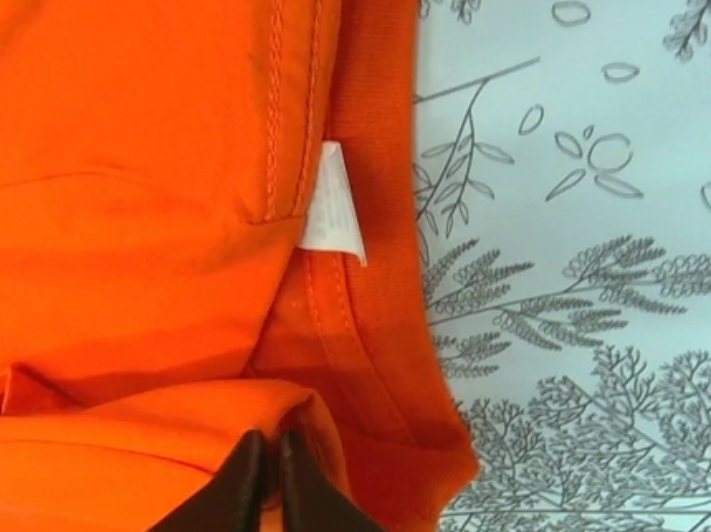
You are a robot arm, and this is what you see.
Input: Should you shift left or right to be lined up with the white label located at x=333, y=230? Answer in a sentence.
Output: Aligning the TCP with the white label located at x=333, y=230 requires a shift to the right.
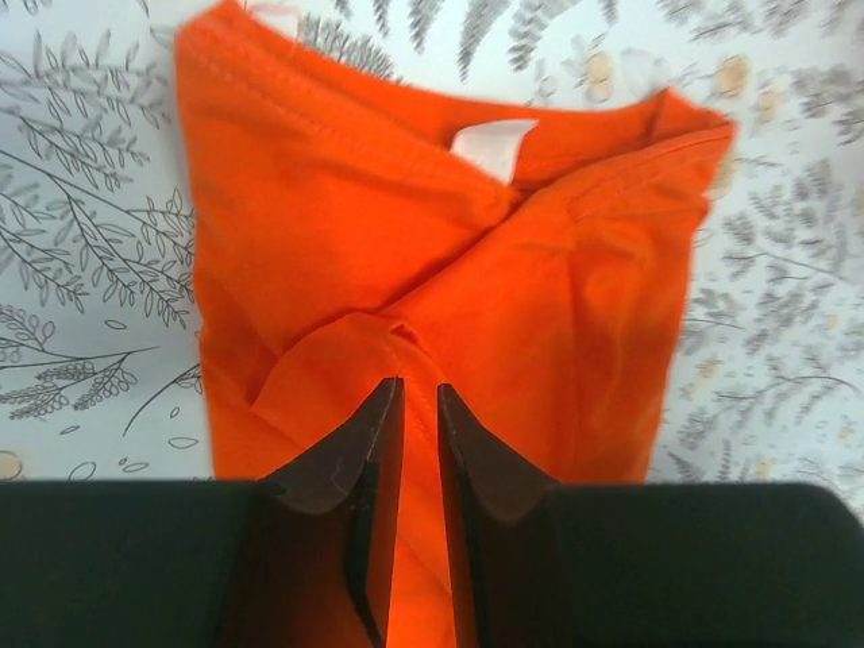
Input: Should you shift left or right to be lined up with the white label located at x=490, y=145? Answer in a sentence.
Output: Aligning the TCP with the white label located at x=490, y=145 requires a shift to the right.
